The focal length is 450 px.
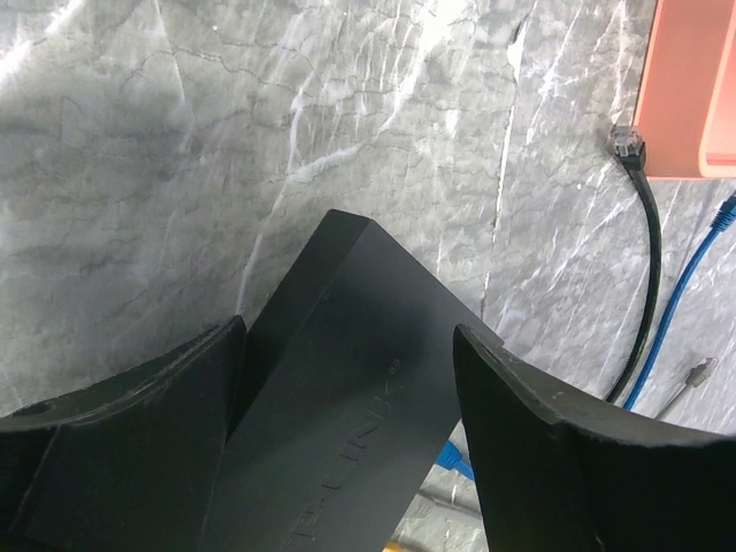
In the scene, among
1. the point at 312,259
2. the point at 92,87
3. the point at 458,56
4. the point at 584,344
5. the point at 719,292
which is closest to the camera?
the point at 92,87

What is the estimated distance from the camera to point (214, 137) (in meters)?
0.134

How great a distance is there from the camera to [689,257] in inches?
14.78

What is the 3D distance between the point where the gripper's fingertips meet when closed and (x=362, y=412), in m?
0.033

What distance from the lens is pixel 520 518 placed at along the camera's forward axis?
0.085 metres

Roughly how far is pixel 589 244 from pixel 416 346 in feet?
0.542

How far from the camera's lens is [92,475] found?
0.068 m

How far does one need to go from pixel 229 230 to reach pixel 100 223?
36 millimetres

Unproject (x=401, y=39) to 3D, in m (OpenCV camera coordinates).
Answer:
(0.013, -0.087, 0.162)

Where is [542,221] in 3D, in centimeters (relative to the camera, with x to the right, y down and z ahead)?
(9.4, -3.1, 24.0)

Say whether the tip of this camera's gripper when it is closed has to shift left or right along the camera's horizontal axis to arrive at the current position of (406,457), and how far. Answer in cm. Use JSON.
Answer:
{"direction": "right", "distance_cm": 2.2}

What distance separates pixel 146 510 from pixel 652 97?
1.024 feet

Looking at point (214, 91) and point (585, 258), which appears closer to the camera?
point (214, 91)

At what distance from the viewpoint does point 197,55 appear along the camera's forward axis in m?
0.126

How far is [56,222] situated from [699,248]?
1.436ft

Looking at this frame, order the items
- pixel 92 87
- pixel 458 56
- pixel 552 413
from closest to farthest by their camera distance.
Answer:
pixel 552 413 → pixel 92 87 → pixel 458 56

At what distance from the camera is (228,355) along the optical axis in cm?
13.1

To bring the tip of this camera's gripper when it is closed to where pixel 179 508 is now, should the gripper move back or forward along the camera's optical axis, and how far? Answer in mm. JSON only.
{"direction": "back", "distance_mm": 51}

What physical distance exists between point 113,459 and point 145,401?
0.012 m

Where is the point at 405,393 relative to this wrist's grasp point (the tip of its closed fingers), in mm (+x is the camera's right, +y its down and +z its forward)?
(21, 26, 23)

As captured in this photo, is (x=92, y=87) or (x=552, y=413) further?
(x=92, y=87)

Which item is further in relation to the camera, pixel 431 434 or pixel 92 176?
pixel 431 434

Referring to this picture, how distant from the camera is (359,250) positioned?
0.458 feet

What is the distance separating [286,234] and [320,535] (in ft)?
0.365

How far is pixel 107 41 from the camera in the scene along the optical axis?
0.370ft

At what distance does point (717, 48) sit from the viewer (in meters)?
0.235

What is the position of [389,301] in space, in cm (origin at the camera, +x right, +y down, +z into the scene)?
(0.8, 0.8, 15.4)
